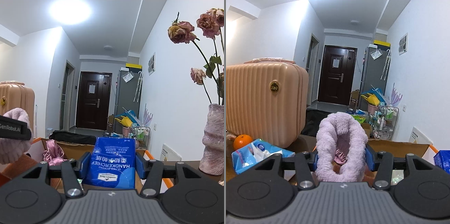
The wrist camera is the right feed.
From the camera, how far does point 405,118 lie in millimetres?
1543

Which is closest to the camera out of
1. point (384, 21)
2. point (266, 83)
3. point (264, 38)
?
point (266, 83)

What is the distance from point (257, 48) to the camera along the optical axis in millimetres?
2284

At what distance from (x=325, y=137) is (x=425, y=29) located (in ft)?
5.592

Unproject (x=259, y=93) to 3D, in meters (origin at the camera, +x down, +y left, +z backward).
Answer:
(-0.047, 0.203, -0.284)

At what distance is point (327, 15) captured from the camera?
9.375 ft

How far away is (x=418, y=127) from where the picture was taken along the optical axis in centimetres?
116.0

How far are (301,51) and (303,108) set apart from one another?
2.691 metres

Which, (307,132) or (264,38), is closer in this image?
(307,132)

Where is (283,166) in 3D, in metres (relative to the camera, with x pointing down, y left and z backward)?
(0.043, 0.044, -0.090)

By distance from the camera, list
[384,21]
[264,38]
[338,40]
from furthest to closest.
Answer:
[338,40], [384,21], [264,38]

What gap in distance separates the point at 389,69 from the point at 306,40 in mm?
2064

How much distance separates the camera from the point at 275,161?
3.18 inches

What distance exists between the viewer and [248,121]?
306 millimetres

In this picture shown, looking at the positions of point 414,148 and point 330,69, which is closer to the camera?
point 414,148

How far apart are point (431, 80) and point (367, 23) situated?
2.995 m

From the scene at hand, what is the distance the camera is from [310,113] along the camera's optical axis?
1.188m

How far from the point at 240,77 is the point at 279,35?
8.744 feet

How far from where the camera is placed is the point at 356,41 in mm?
4061

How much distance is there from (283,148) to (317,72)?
13.640 feet

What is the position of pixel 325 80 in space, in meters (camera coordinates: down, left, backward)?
(-1.127, 0.452, -4.582)

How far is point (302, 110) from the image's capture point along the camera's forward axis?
39.0 centimetres
